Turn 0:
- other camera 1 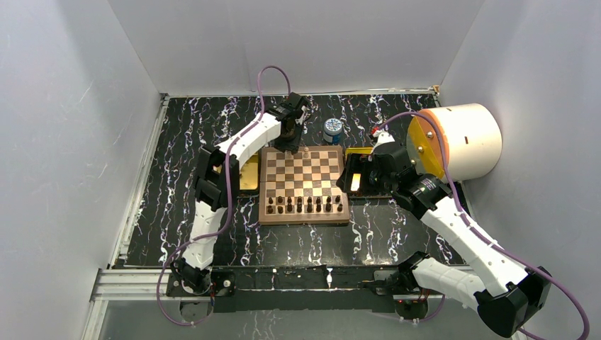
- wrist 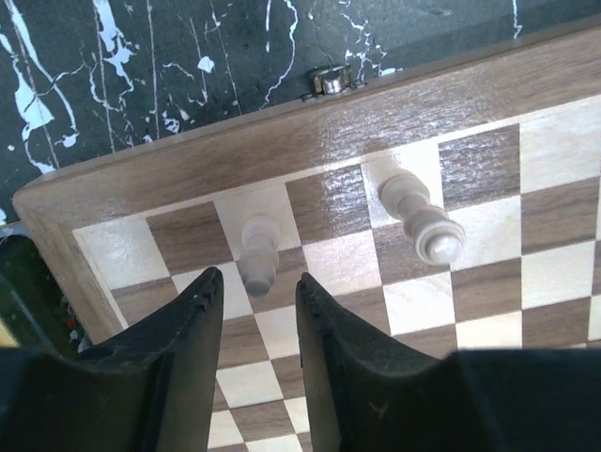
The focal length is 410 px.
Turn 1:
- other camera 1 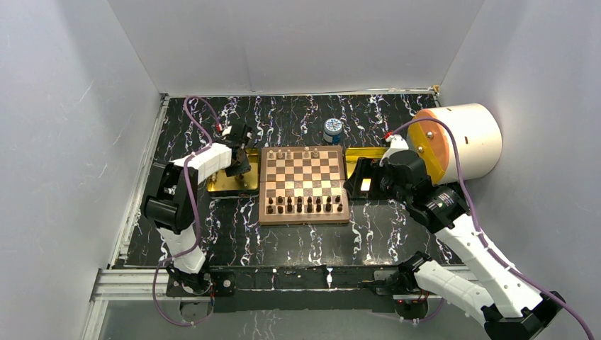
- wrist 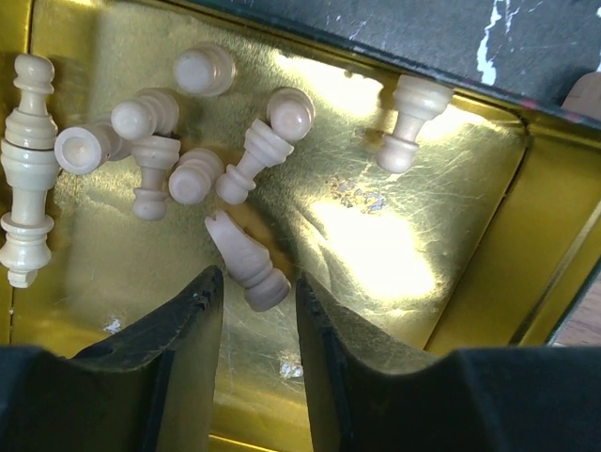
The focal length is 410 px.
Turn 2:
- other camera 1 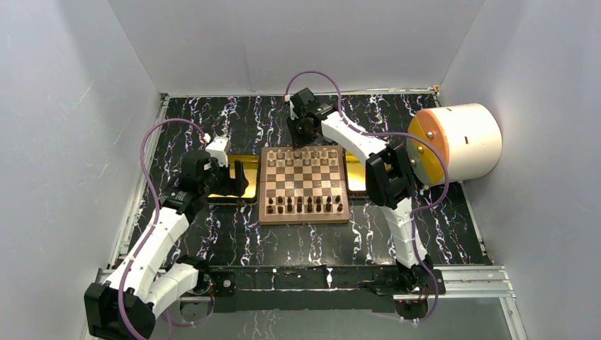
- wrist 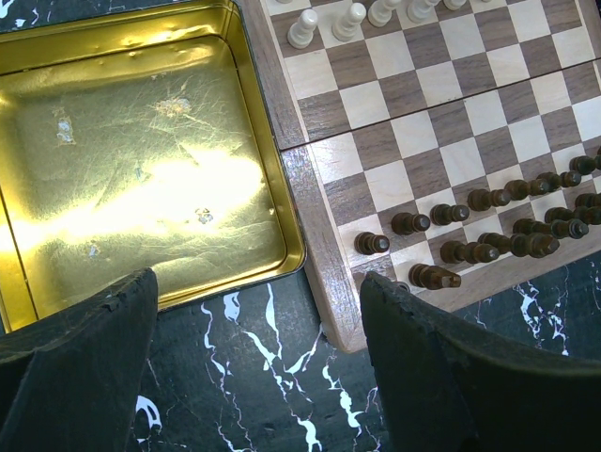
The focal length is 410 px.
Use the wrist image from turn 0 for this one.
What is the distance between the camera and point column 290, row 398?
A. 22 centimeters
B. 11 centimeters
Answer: A
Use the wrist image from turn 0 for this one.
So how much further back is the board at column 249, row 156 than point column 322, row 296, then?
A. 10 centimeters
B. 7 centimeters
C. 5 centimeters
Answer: C
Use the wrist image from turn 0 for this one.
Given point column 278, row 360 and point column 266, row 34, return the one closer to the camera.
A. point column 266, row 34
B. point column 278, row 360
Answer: A
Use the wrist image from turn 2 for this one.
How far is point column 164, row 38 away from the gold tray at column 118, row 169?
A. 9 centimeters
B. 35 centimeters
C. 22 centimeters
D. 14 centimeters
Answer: A
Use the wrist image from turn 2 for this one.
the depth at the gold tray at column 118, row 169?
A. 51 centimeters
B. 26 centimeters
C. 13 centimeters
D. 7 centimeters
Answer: B
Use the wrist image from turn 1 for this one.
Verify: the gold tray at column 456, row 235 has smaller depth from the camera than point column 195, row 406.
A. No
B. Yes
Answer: A
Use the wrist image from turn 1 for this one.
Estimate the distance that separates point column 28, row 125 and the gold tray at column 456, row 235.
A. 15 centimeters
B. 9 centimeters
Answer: A
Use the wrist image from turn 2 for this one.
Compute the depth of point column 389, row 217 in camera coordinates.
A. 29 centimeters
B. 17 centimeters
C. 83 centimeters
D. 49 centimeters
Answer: A
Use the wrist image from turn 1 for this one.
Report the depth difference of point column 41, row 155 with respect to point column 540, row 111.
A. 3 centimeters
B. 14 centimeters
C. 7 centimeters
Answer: A
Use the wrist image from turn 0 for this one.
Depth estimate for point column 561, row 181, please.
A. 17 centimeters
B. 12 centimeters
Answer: A
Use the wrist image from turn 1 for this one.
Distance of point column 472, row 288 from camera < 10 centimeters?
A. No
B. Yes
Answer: A
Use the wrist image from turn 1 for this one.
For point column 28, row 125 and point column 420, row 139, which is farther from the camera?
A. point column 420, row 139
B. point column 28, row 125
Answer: A
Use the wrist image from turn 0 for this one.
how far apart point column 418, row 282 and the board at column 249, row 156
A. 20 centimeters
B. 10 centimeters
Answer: B
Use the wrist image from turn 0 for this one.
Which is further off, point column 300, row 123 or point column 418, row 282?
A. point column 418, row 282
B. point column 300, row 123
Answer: A
